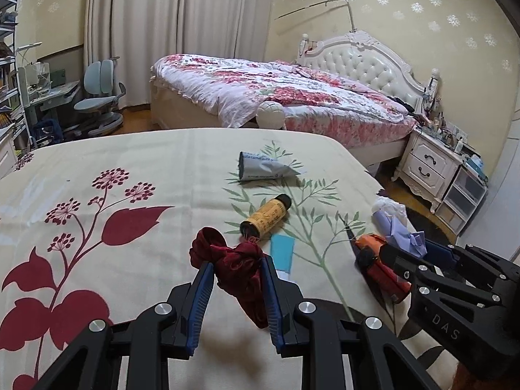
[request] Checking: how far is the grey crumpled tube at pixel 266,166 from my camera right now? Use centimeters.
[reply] 28.7 centimeters from the camera.
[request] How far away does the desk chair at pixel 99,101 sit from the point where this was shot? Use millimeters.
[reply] The camera is 1731 millimeters from the desk chair at pixel 99,101.
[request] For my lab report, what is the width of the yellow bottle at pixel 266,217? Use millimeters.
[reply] roughly 22 millimeters
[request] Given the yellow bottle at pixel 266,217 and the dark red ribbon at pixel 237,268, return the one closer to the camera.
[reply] I'd say the dark red ribbon.
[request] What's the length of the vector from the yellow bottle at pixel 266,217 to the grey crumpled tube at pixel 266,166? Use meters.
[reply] Looks like 0.098 meters.
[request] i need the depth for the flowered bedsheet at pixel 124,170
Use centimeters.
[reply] It's roughly 29.9 centimeters from the lens.
